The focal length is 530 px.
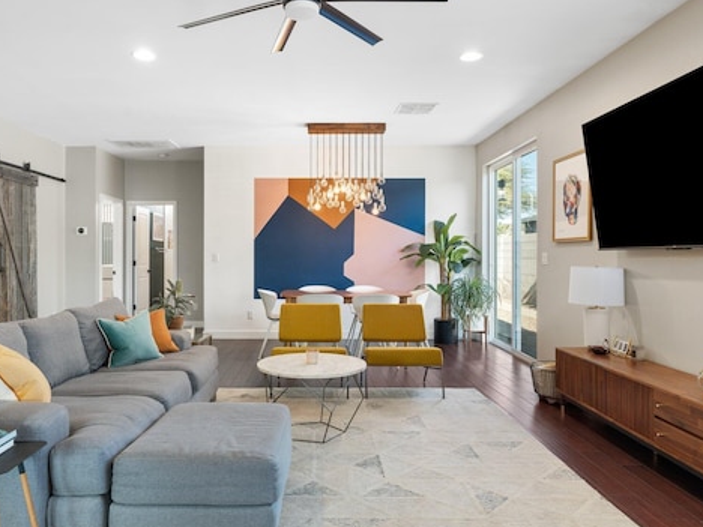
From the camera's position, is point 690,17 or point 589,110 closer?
point 690,17

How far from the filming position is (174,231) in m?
8.63

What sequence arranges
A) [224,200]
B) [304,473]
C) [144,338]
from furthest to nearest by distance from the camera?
[224,200] > [144,338] > [304,473]

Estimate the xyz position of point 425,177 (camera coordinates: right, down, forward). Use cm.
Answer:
(106, -124, 780)

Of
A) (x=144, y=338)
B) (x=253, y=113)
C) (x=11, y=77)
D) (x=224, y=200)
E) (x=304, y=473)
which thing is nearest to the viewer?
(x=304, y=473)

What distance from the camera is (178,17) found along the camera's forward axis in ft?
11.3

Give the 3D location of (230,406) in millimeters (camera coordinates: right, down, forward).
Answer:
(-640, 751, 2774)

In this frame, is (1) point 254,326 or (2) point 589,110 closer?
(2) point 589,110

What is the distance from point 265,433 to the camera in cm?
236

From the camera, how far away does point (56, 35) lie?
143 inches

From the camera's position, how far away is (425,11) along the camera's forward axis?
3482 mm

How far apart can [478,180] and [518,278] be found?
1.77 meters

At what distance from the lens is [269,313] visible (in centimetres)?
633

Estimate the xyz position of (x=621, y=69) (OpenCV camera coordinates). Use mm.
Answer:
(2026, -1465, 4153)

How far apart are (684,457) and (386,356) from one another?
219 centimetres

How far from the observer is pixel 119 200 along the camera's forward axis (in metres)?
8.42

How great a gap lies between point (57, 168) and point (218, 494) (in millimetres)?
6711

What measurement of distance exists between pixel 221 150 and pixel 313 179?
138 cm

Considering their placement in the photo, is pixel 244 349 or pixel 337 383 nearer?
pixel 337 383

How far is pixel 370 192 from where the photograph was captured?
23.4 feet

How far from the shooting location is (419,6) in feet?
11.2

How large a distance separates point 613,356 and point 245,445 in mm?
2937

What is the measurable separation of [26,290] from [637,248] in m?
6.52
